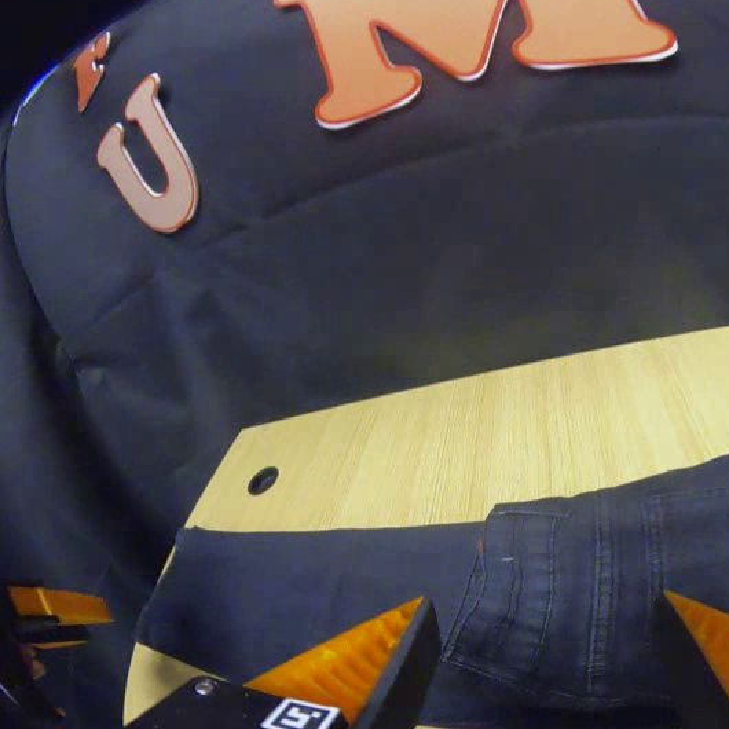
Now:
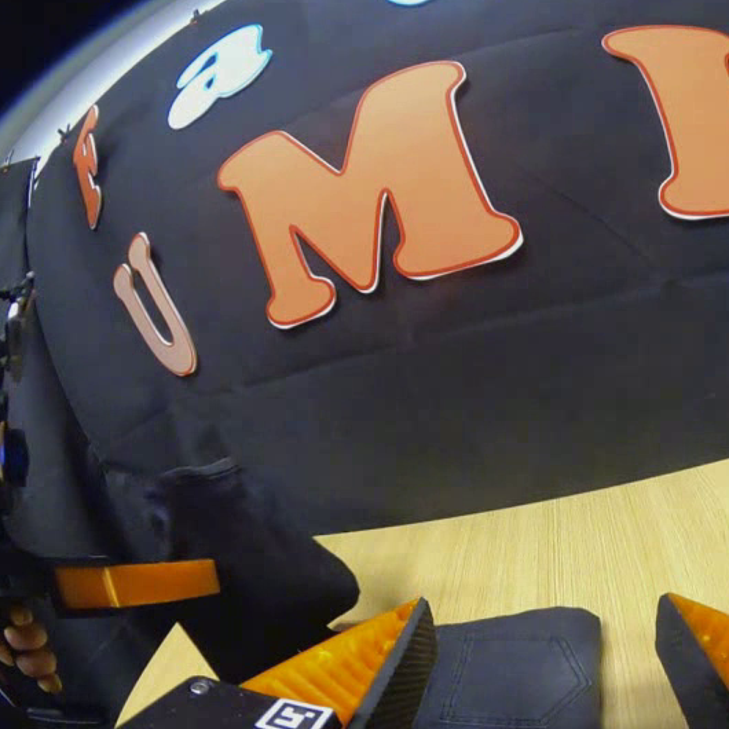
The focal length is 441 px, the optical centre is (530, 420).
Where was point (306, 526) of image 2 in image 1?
[337, 400]
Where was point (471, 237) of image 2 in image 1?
[614, 37]
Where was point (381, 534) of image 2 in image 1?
[438, 391]
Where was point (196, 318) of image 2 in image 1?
[206, 146]
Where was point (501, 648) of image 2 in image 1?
[699, 509]
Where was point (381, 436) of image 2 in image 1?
[459, 264]
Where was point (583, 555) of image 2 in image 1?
[718, 403]
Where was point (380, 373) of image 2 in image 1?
[472, 179]
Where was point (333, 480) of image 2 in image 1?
[382, 332]
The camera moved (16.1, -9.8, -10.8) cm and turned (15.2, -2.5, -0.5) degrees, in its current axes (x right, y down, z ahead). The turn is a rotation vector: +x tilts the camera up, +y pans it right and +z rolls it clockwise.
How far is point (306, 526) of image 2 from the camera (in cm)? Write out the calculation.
In image 1: (337, 400)
Lens distortion: too large to triangulate
Estimated depth ≈ 76.4 cm
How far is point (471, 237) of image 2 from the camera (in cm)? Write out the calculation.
In image 1: (614, 37)
Lens distortion: too large to triangulate
Estimated depth ≈ 45.2 cm
